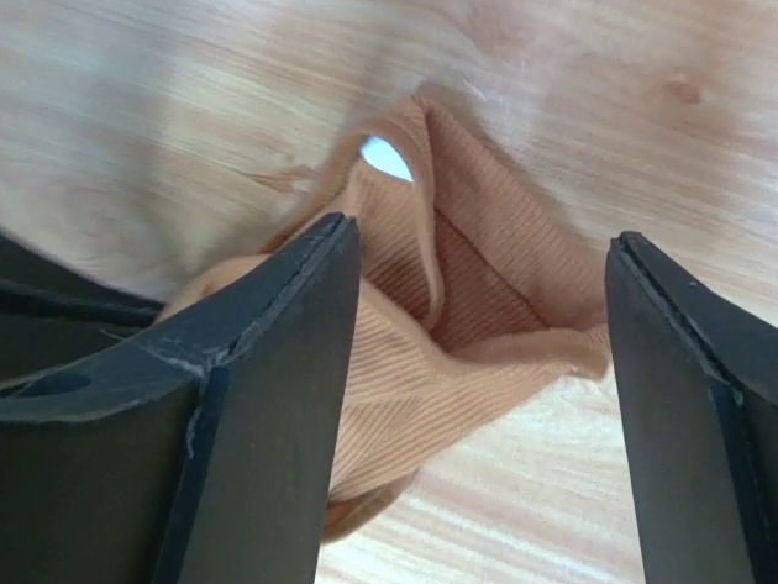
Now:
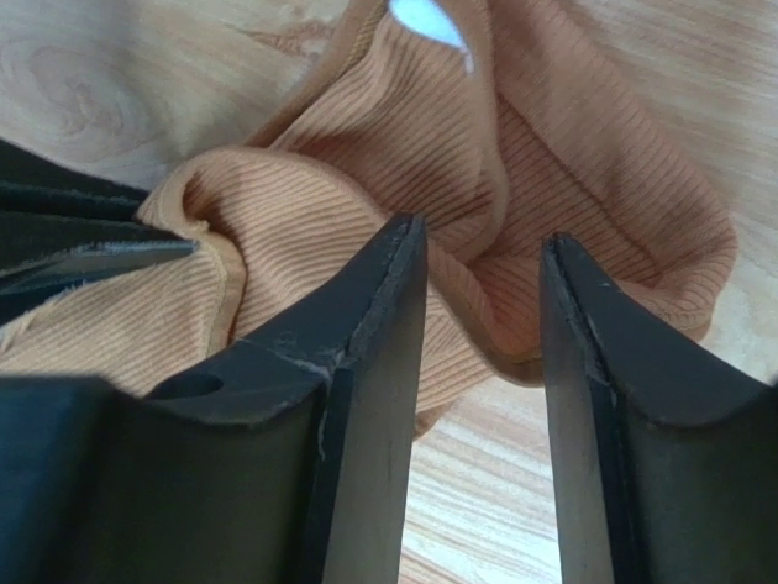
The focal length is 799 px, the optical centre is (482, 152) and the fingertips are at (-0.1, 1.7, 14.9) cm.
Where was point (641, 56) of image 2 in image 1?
[551, 189]
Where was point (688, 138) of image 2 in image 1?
[588, 250]
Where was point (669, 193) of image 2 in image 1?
[579, 289]
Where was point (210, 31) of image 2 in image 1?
[217, 174]
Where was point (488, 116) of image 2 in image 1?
[428, 233]
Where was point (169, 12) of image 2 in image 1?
[185, 159]
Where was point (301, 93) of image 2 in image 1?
[292, 221]
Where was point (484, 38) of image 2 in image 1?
[428, 173]
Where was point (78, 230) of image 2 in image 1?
[116, 334]
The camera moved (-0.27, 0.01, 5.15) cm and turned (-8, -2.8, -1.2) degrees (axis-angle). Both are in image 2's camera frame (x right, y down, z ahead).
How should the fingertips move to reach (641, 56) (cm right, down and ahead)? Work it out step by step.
In image 1: (551, 189)
Lens distortion: small
Without the rotation = (551, 189) rotated by (8, 2.8, 1.2) degrees = (591, 79)
Parallax in x = 591 − 641 = -50 px
Pixels from centre = 591 − 482 = 109 px
Depth = (focal length × move right − pixels from centre × move ahead) ÷ parallax = (799 × (-0.27) − 109 × 5.15) ÷ (-50) = (-215.73 − 561.35) ÷ (-50) = -777.08 ÷ (-50) = 15.5 cm
Right of the camera = (x − centre x) × depth ÷ focal length = (641 − 482) × 15.5 ÷ 799 = 3.1 cm
Down from the camera = (y − centre y) × depth ÷ focal length = (56 − 152) × 15.5 ÷ 799 = -1.9 cm
From the fingertips = (right, down, depth) − fingertips = (3.1, -1.9, 15.5) − (-0.1, 1.7, 14.9) = (3.2, -3.6, 0.6) cm
Would the fingertips close on that exact spot? no
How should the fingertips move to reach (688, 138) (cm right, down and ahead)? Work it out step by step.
In image 1: (588, 250)
Lens distortion: small
Without the rotation = (588, 250) rotated by (8, 2.8, 1.2) degrees = (626, 141)
Parallax in x = 626 − 688 = -62 px
Pixels from centre = 626 − 482 = 144 px
Depth = (focal length × move right − pixels from centre × move ahead) ÷ parallax = (799 × (-0.27) − 144 × 5.15) ÷ (-62) = (-215.73 − 741.6) ÷ (-62) = -957.33 ÷ (-62) = 15.4 cm
Right of the camera = (x − centre x) × depth ÷ focal length = (688 − 482) × 15.4 ÷ 799 = 4.0 cm
Down from the camera = (y − centre y) × depth ÷ focal length = (138 − 152) × 15.4 ÷ 799 = -0.3 cm
From the fingertips = (right, down, depth) − fingertips = (4.0, -0.3, 15.4) − (-0.1, 1.7, 14.9) = (4.1, -2.0, 0.5) cm
Would the fingertips close on that exact spot? no
